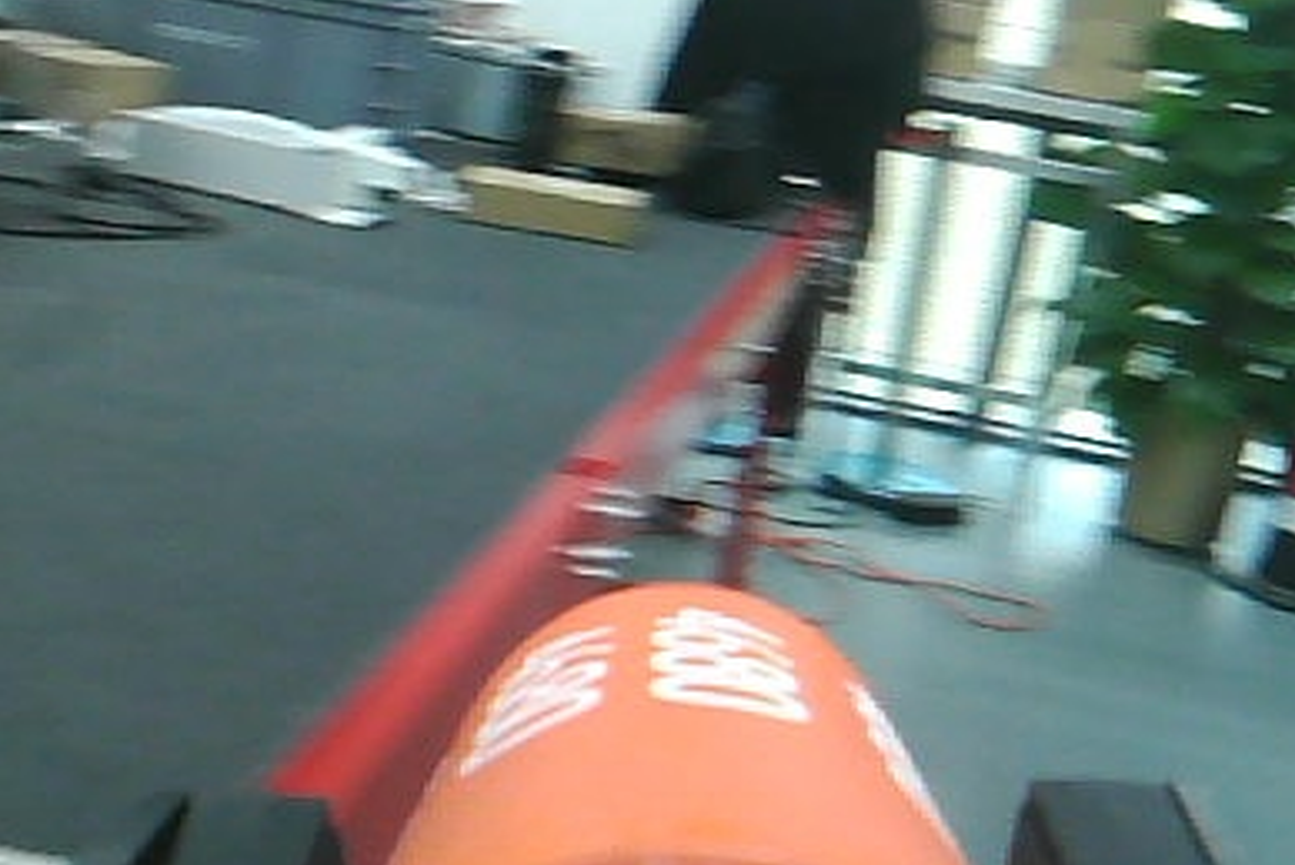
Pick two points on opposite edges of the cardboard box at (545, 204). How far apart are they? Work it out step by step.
Real size ≈ 23.4 cm
Opposite edges: (469, 192), (643, 220)
Size in pixels = √((643 - 469)² + (220 - 192)²) = 176 px
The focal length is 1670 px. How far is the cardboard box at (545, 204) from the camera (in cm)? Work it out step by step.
Depth = focal length · real size / size in pixels = 1670 · 23.4 / 176 = 222.0 cm
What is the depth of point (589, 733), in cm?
12.1
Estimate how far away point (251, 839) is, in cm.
11.2
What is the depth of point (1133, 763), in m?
2.591
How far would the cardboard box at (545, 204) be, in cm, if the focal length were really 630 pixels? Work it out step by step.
Depth = focal length · real size / size in pixels = 630 · 23.4 / 176 = 83.8 cm
